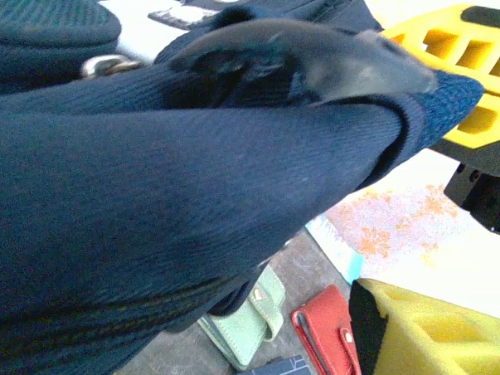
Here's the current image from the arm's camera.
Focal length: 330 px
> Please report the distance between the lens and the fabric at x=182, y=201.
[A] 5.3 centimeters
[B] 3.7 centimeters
A
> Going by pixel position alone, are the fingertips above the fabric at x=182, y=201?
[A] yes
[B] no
B
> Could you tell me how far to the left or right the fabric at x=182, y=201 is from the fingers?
Left 0.9 centimeters.
